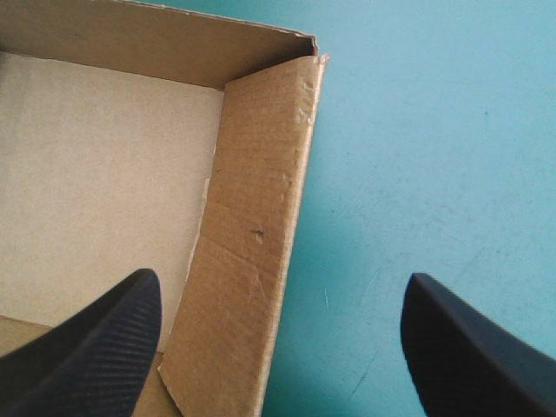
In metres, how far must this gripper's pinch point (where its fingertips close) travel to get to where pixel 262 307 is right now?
0.06

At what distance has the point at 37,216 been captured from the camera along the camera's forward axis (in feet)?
0.94

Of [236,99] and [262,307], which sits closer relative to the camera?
[262,307]

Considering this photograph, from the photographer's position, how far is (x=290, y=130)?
7.16 inches

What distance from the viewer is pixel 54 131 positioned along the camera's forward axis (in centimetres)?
28.7

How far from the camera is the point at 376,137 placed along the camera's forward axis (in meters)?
0.28

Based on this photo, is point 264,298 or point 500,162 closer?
point 264,298

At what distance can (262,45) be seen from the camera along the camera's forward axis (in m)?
0.19

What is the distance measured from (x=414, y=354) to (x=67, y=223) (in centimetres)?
24.5

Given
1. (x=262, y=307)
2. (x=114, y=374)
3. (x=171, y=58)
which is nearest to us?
(x=114, y=374)

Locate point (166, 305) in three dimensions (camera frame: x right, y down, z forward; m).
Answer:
(-0.071, 0.075, 0.278)

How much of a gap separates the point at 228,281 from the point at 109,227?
11.1cm

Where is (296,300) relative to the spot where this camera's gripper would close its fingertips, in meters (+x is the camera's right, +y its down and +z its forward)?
(0.011, 0.039, 0.152)

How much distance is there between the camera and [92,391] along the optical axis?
0.08 m

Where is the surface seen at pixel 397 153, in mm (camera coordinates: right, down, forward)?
(77, -23, 275)

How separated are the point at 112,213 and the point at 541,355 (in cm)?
25.6

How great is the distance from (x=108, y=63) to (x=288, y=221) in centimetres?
17.8

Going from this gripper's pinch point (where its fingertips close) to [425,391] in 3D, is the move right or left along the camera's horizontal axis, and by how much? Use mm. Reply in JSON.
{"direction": "right", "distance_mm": 35}

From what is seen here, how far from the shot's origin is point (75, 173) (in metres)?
0.28

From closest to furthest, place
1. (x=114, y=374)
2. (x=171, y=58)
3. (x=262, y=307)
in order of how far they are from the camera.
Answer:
(x=114, y=374)
(x=262, y=307)
(x=171, y=58)

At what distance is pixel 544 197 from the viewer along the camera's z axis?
0.27 metres

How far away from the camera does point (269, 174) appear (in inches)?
7.62

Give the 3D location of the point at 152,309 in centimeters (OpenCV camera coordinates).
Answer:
(-3.3, 3.2, 11.4)

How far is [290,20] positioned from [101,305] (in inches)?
9.25

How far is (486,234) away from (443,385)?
0.20m

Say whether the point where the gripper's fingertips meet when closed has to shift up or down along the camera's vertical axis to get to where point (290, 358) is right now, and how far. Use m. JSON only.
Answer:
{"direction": "down", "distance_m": 0.076}
